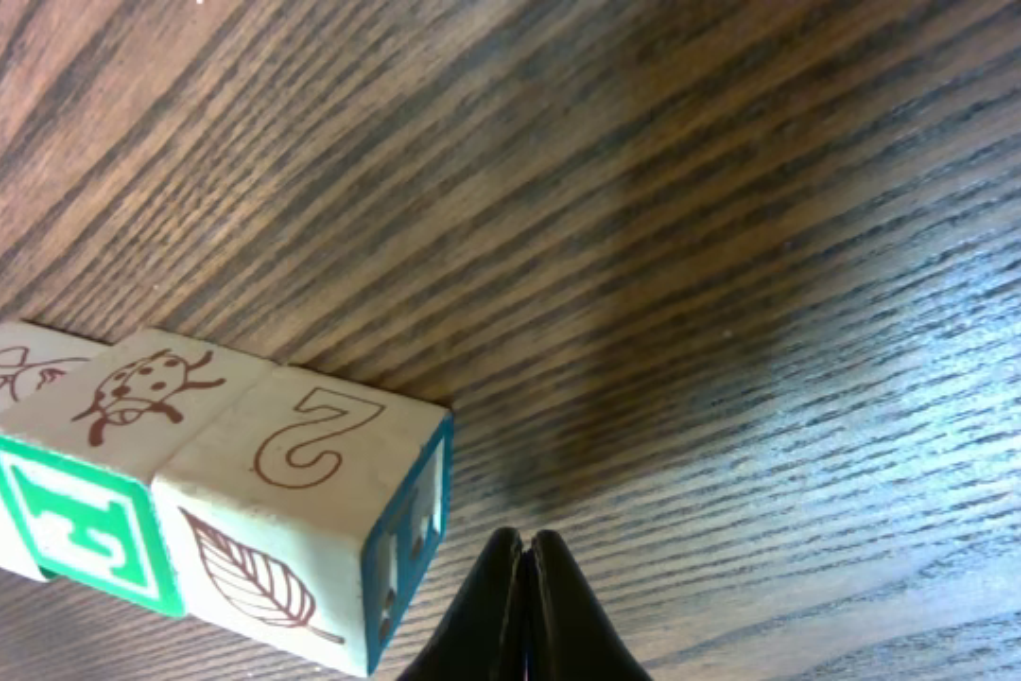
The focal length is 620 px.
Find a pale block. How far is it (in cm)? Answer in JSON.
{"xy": [299, 494], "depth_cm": 7.9}
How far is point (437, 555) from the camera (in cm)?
11.7
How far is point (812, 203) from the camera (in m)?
0.069
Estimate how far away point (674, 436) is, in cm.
8.9
